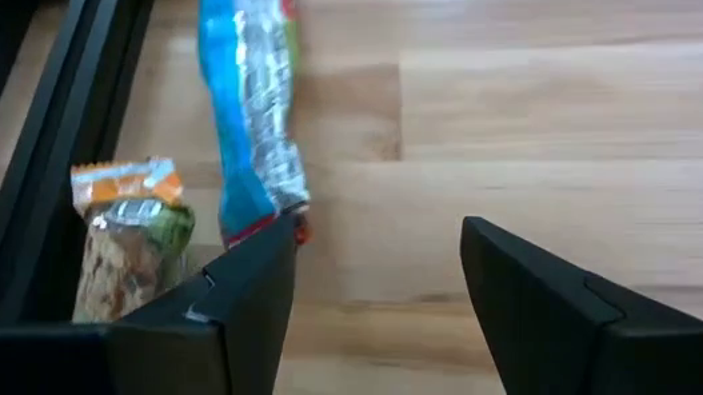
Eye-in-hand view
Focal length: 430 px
**Question:** Which way, right or left in the camera's view, would the blue-and-silver granola bar at pixel column 250, row 87 move if kicked on the side turned toward the orange-and-green bar at pixel column 131, row 235?
**Answer:** right

**Question:** Sweeping sideways from the photo's centre, which direction gets you to the edge without ever passing the orange-and-green bar at pixel column 131, row 235, left or right?
**Answer:** right

